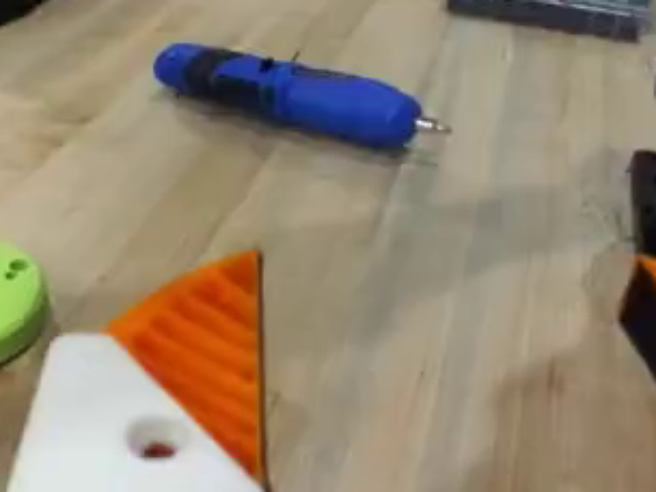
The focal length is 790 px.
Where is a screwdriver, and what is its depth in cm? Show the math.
Position in the image: (339, 104)
Edges: (155, 59), (446, 131)
Span in the image = sqrt((446 - 155)**2 + (131 - 59)**2) = 300 px
True span ~ 22.8 cm
Depth = focal length * true span / span in the image = 790 * 22.8 / 300 = 60.0 cm
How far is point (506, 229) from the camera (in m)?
0.498
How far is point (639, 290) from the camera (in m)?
0.187
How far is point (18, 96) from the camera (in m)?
0.605
